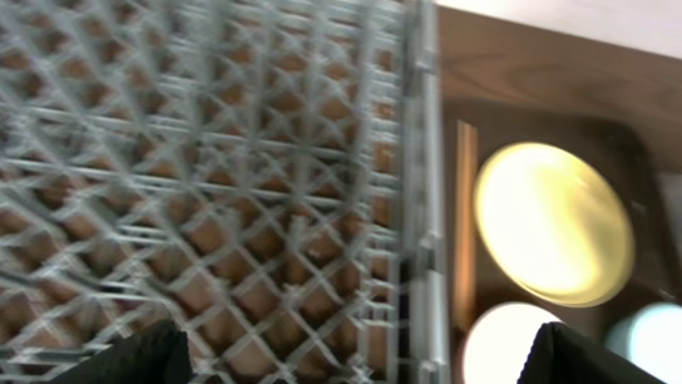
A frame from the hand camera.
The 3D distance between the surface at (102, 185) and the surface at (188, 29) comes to 199 mm.
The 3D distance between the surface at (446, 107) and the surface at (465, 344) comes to 273 mm.
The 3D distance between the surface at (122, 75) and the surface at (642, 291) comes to 612 mm.
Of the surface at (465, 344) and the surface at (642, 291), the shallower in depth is the surface at (465, 344).
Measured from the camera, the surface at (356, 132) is 443 mm away.
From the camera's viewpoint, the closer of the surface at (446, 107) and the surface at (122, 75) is the surface at (122, 75).
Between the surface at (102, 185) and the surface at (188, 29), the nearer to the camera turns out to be the surface at (102, 185).
